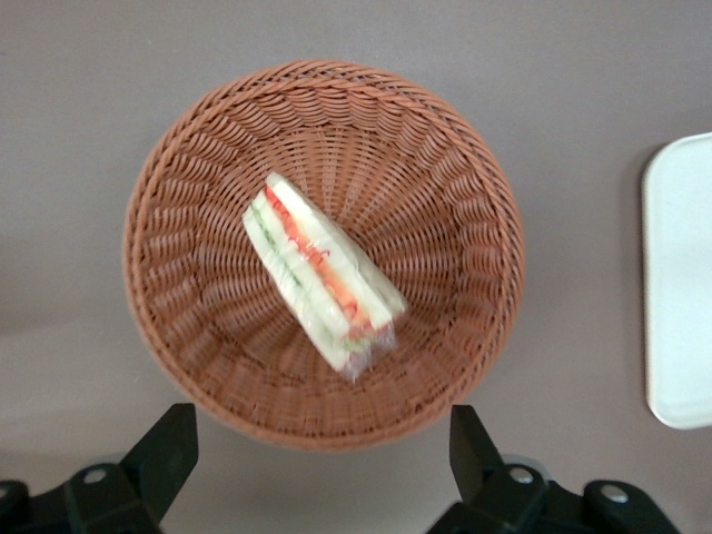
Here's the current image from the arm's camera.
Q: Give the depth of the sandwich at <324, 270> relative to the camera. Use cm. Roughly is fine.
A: 27 cm
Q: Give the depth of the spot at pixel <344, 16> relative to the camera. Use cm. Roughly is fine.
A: 32 cm
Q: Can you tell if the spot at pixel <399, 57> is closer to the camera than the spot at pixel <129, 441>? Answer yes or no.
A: Yes
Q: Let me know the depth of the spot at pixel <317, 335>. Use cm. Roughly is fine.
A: 26 cm
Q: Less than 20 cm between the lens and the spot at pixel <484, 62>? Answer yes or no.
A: No
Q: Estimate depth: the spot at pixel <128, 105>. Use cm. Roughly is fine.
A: 33 cm
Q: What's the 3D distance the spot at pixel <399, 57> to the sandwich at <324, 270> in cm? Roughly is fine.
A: 18 cm
